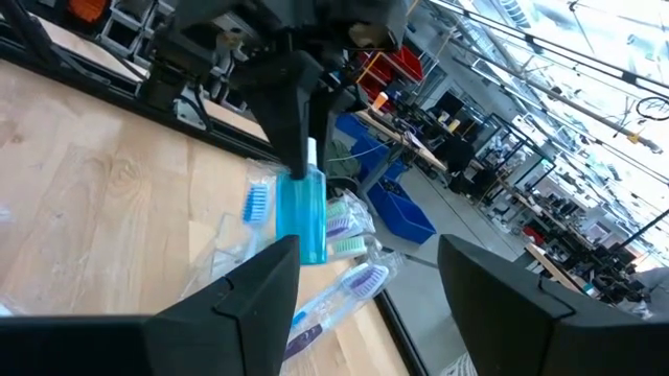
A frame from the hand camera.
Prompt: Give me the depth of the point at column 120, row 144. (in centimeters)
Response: About 45.1 centimeters.

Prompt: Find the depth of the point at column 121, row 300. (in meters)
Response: About 0.296 meters.

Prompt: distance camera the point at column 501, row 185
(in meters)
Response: About 5.548 meters.

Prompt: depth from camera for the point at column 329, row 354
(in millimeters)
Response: About 403 millimeters.

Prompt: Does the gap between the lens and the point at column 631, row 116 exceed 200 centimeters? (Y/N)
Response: Y.

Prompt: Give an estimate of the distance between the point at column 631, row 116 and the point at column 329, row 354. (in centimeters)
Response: About 571.7 centimeters.

